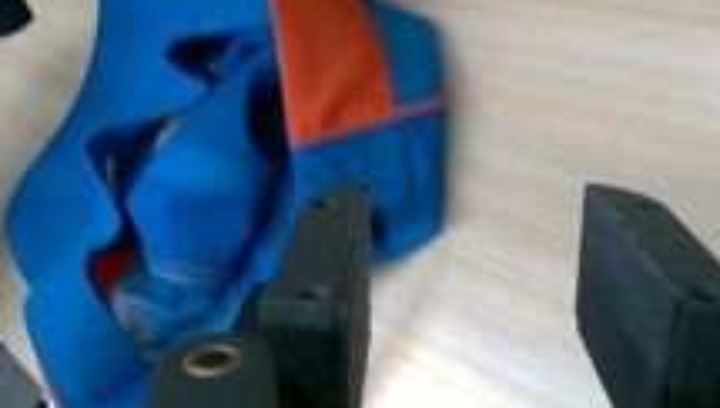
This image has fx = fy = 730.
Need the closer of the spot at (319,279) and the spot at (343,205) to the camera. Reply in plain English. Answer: Closer: the spot at (319,279)
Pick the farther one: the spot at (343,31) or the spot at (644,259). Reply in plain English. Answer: The spot at (343,31) is the farther one.
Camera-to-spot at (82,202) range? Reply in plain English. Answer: It's roughly 33.2 centimetres from the lens.
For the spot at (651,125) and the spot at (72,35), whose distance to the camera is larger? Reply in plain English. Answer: Probably the spot at (72,35).
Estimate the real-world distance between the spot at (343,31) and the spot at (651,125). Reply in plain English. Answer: That's roughly 9.6 centimetres.
